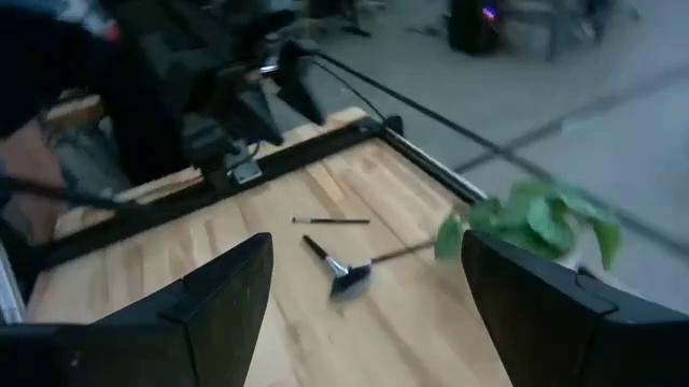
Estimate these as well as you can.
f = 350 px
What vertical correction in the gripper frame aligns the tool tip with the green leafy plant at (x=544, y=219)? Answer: 0.102 metres down.
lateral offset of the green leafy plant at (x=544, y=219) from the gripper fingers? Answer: 0.201 metres to the right.
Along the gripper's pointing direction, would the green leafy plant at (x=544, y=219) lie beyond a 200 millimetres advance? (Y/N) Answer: Y.
